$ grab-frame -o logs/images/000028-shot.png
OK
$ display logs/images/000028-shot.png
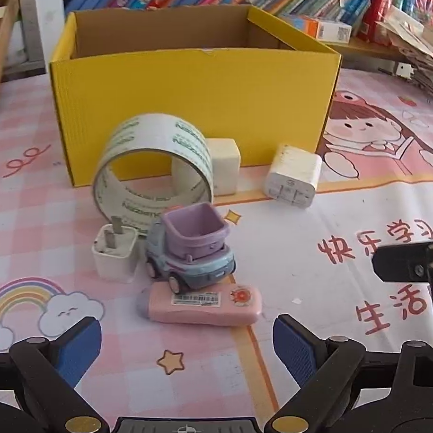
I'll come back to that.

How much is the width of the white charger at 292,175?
4 cm
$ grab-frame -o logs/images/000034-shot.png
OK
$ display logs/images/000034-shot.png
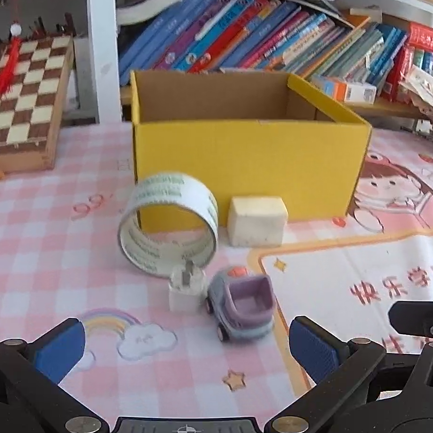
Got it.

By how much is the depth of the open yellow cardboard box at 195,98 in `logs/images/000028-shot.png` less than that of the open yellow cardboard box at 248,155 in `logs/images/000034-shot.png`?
5 cm
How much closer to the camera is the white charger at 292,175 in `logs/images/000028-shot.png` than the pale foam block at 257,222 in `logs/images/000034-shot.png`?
5 cm
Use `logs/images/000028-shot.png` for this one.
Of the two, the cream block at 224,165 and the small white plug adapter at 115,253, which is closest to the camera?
The small white plug adapter
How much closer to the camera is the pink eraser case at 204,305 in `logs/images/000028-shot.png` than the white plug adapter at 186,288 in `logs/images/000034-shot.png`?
6 cm
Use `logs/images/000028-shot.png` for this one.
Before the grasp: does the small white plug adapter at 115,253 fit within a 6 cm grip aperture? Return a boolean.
True
